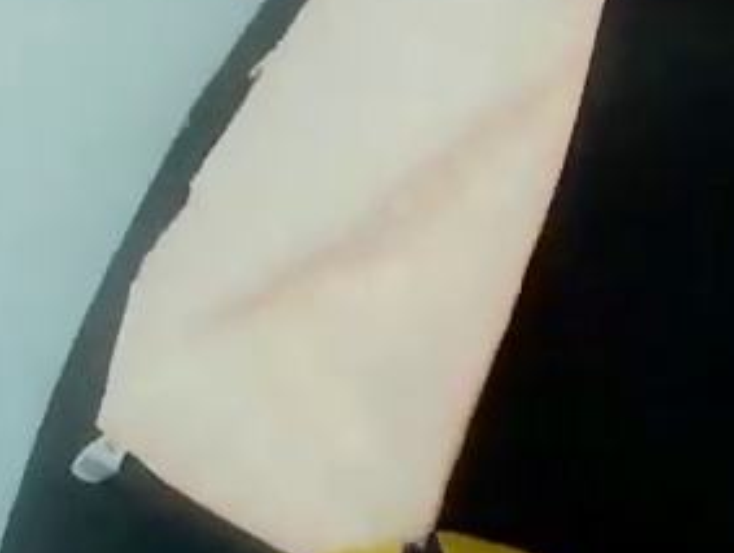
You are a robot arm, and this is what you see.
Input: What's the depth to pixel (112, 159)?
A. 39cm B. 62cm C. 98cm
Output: B
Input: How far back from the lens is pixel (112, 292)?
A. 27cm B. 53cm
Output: B
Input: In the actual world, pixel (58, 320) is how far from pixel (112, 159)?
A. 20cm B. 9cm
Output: A
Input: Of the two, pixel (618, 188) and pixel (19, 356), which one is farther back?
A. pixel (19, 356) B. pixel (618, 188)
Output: A
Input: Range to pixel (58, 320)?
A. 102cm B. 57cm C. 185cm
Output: B
